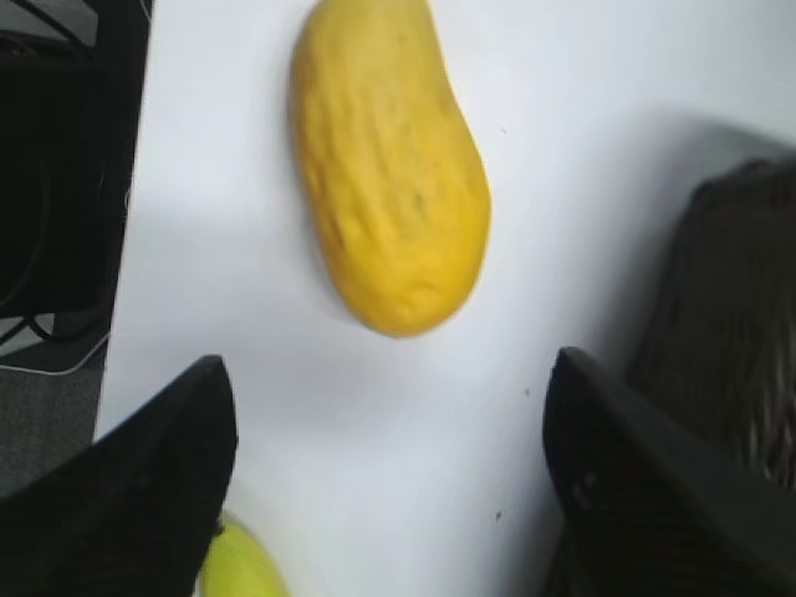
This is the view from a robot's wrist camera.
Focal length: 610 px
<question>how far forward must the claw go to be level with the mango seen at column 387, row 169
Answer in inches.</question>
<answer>3.0 inches</answer>
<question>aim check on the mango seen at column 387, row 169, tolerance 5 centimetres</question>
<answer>yes</answer>
